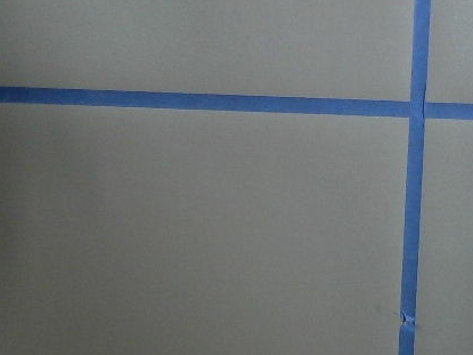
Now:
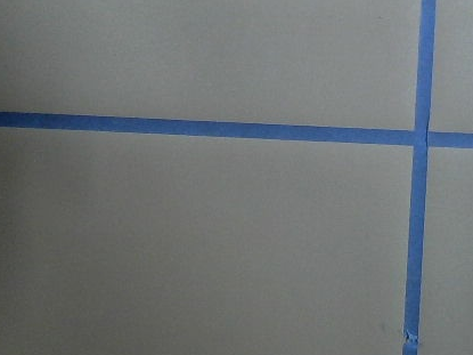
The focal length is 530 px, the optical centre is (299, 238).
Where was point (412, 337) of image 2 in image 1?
[408, 319]
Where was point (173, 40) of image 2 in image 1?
[154, 7]
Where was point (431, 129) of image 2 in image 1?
[428, 100]
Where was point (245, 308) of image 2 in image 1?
[234, 291]
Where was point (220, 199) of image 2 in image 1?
[206, 176]
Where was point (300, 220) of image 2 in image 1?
[290, 198]
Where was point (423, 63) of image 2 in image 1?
[419, 29]
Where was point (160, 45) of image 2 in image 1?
[139, 12]
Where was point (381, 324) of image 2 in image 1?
[376, 306]
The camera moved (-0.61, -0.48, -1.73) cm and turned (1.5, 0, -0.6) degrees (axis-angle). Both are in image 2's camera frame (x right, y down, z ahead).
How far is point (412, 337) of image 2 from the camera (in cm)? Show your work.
Match in image 1: (408, 319)
Lens distortion: small
With the camera's turn undone = (408, 319) rotated by (-1.5, 0, 0.6) degrees = (408, 334)
Disparity in x = 408 - 412 = -4 px, too small to triangulate
Depth by eye: about 35.7 cm
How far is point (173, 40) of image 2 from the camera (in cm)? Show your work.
Match in image 1: (154, 7)
Lens distortion: small
With the camera's turn undone = (154, 7) rotated by (-1.5, 0, 0.6) degrees = (158, 22)
Disparity in y = 22 - 40 = -18 px
Pixels from centre = 22 - 238 = -216 px
Depth = (focal length * move down - pixels from centre * move ahead) / disparity = (530 * (-0.48) - (-216) * (-1.73)) / (-18) = (-254.4 - 373.68) / (-18) = -628.08 / (-18) = 34.9 cm
